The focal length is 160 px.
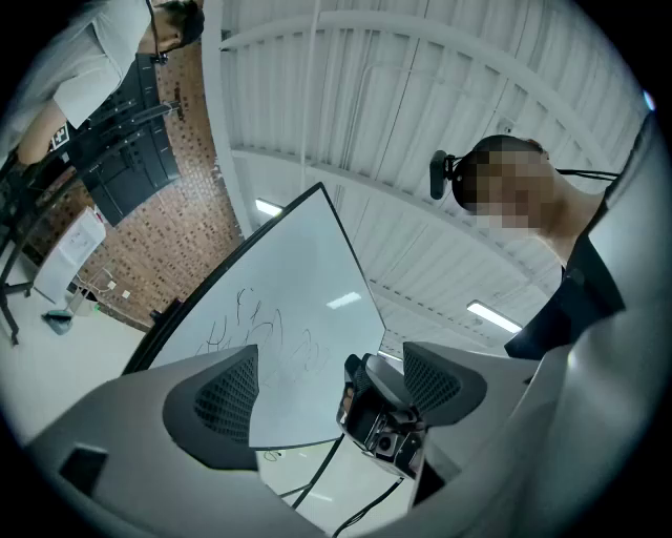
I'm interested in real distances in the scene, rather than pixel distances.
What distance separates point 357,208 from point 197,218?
2362 mm

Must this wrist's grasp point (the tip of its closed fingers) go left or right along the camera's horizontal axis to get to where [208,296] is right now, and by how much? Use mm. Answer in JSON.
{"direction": "left", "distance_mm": 276}

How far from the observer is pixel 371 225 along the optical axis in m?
2.105

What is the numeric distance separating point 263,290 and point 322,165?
69.54 inches

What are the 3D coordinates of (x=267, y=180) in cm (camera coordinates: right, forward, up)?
(-103.7, 217.8, 133.0)

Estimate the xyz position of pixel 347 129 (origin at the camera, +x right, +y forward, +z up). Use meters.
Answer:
(0.132, 1.313, 1.382)

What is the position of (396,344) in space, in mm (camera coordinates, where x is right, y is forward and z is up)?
(2085, 4778, -2630)

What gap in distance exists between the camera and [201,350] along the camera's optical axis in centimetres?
25.9

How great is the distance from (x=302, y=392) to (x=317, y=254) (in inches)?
20.71

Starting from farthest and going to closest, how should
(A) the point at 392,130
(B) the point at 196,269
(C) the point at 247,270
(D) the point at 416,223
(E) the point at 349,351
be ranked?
1. (B) the point at 196,269
2. (D) the point at 416,223
3. (A) the point at 392,130
4. (E) the point at 349,351
5. (C) the point at 247,270

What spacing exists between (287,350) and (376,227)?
1.954m

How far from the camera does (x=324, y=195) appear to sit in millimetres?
593

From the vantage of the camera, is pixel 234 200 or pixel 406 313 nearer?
pixel 234 200

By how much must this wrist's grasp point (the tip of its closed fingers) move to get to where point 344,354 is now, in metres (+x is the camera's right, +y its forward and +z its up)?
(0.047, 0.623, -0.395)

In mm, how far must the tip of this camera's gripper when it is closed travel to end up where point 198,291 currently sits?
327

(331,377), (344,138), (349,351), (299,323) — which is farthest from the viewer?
(344,138)

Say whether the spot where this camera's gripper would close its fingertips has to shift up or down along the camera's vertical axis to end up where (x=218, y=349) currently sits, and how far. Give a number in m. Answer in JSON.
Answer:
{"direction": "down", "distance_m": 0.139}

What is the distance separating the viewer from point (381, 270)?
2663 millimetres

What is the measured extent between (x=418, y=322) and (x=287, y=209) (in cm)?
371.1

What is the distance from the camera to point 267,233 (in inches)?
15.81

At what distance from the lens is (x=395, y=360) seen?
17.530ft

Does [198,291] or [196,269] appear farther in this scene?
[196,269]

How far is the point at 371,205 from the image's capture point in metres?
1.879

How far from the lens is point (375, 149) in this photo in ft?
4.475

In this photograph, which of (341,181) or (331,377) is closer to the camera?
(331,377)

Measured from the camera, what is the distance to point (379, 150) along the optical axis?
1355 millimetres

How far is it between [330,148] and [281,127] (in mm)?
706
